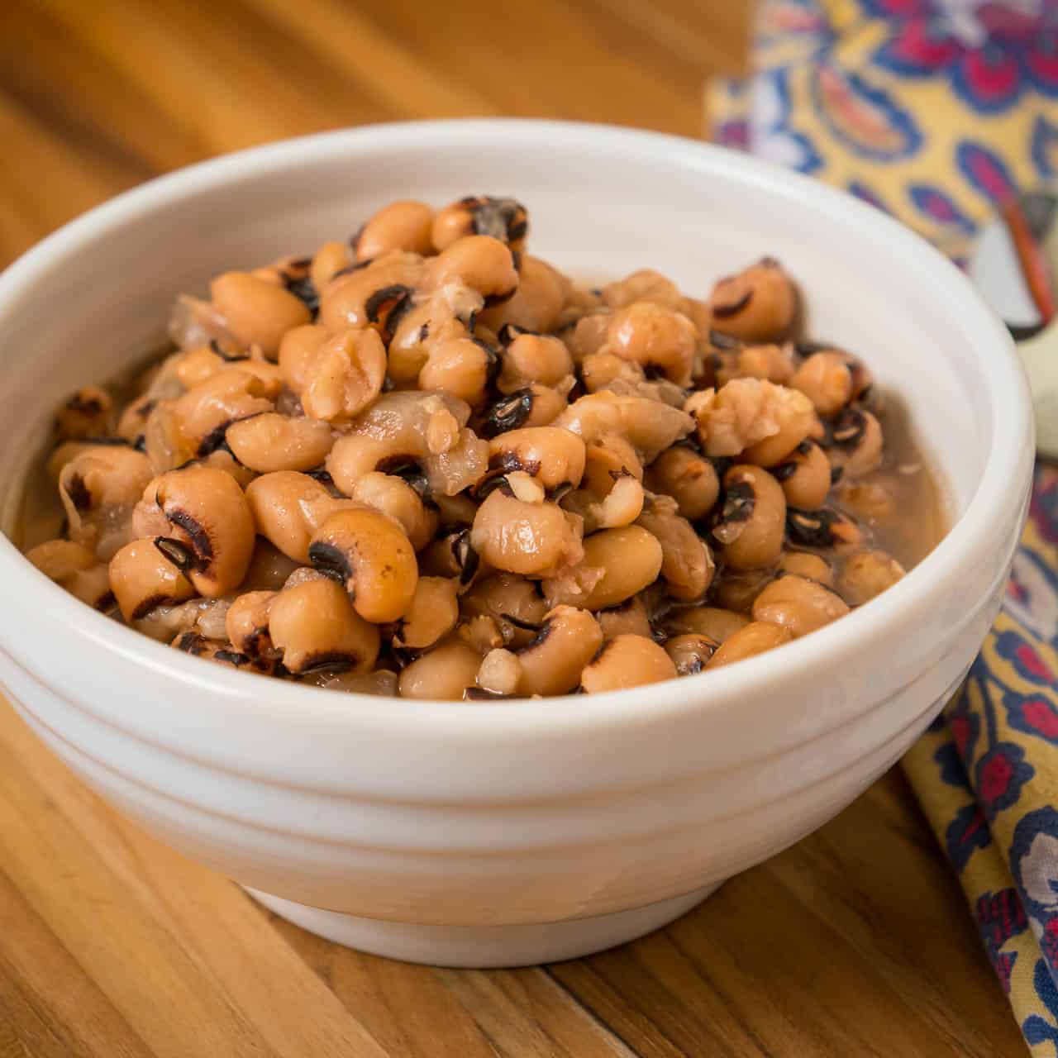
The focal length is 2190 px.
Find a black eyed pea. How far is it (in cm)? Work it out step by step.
Pixel: (208, 526)
Edge pixels: (186, 467), (233, 588)
Size in pixels = sqrt((233 - 186)^2 + (588 - 467)^2) = 130 px
Real size ≈ 1.4 cm
Distance from the camera = focal length * real size / size in pixels = 2190 * 1.4 / 130 = 23.6 cm
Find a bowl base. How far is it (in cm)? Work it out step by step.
Pixel: (484, 936)
Edge pixels: (260, 903), (717, 886)
Size in pixels = sqrt((717 - 260)^2 + (903 - 886)^2) = 457 px
Real size ≈ 5.0 cm
Distance from the camera = focal length * real size / size in pixels = 2190 * 5.0 / 457 = 24.0 cm
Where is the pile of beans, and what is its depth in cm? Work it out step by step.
Pixel: (472, 469)
Edge pixels: (53, 469), (879, 464)
Size in pixels = sqrt((879 - 53)^2 + (469 - 464)^2) = 826 px
Real size ≈ 9.1 cm
Distance from the camera = focal length * real size / size in pixels = 2190 * 9.1 / 826 = 24.1 cm
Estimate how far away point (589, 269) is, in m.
0.305
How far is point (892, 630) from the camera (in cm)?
21.2
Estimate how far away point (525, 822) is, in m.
0.206
